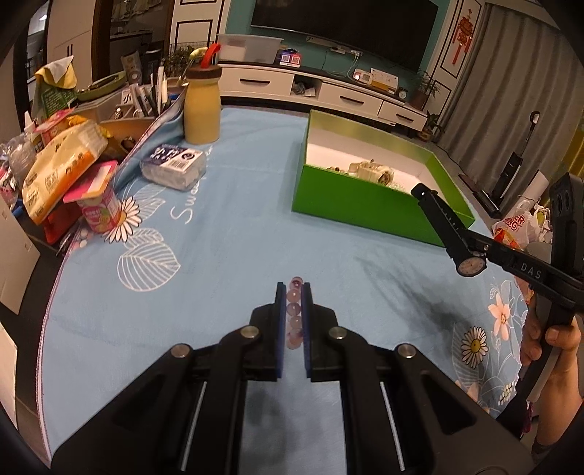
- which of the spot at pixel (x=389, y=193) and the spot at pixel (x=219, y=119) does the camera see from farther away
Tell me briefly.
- The spot at pixel (x=219, y=119), by depth.
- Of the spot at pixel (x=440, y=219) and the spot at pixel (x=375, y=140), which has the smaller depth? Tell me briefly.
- The spot at pixel (x=440, y=219) is closer.
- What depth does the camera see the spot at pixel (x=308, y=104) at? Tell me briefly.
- 170.1 centimeters or so.
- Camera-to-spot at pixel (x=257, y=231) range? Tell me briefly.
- Roughly 25.5 centimeters.
